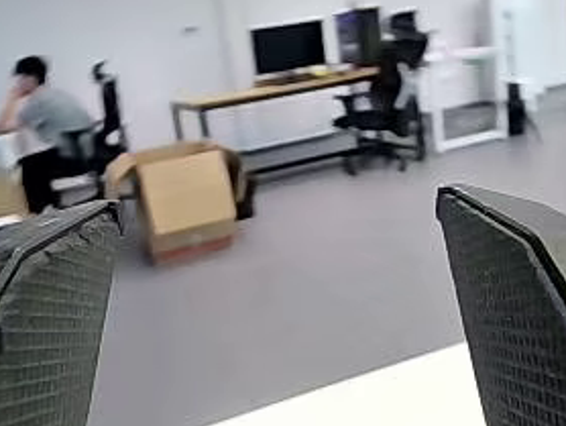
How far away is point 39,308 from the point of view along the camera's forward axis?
7.0cm

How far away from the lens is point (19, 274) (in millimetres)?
67

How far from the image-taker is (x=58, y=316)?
0.075m

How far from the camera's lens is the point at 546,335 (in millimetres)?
68

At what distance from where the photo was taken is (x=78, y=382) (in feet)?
0.269

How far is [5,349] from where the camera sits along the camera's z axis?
63mm

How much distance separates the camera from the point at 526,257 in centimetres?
7.2

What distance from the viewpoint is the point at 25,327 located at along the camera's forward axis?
6.7 centimetres

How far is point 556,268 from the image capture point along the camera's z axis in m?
0.068
